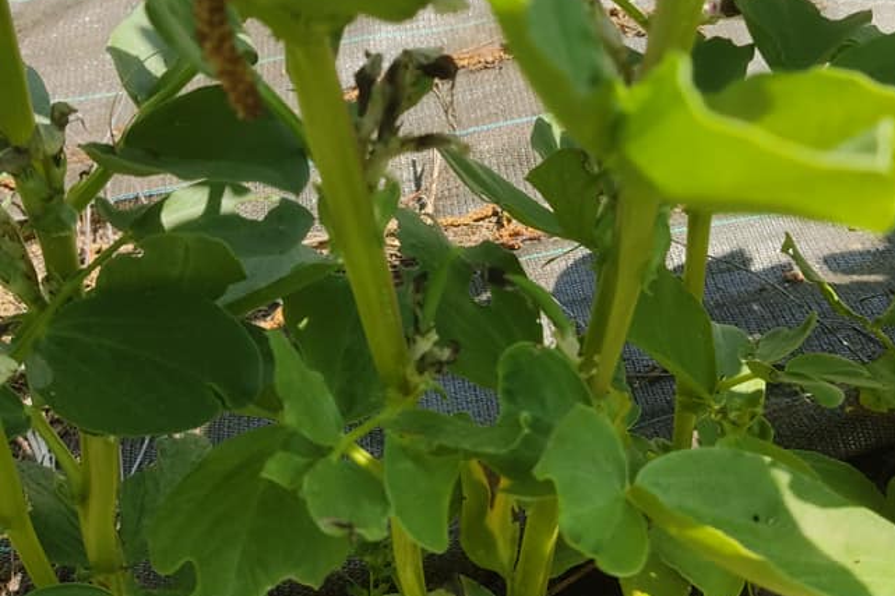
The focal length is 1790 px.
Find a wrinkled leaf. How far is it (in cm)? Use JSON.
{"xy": [144, 363], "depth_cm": 63.6}
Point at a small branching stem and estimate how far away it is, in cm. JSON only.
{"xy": [535, 563], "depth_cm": 70.0}
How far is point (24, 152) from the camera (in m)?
0.620
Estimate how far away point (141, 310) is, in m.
0.638
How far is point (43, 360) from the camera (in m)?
0.637
